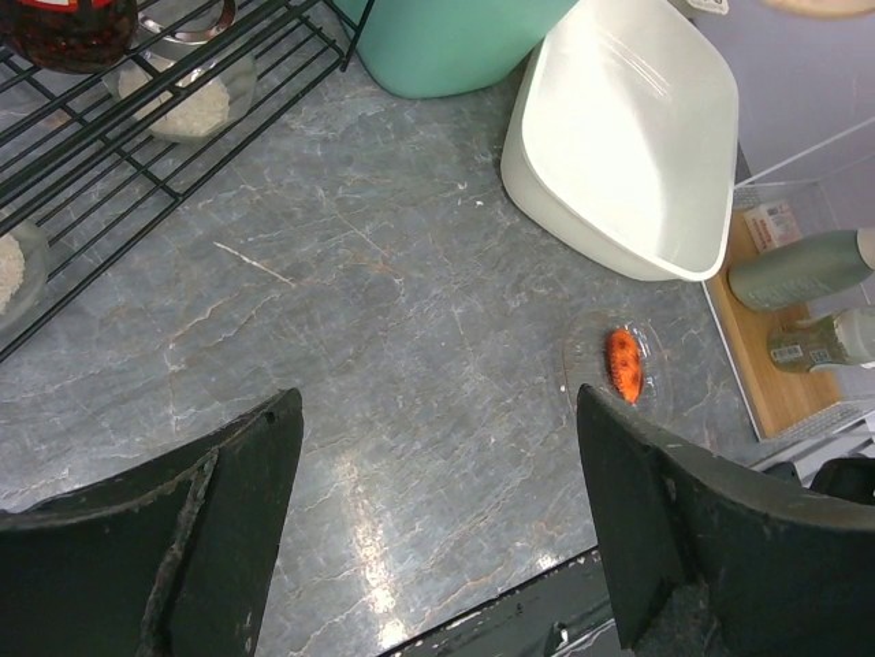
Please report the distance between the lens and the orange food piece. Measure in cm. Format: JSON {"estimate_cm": 55.2}
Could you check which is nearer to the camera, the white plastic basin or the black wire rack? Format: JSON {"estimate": "black wire rack"}
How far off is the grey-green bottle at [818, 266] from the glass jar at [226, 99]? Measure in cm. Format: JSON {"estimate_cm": 61.5}
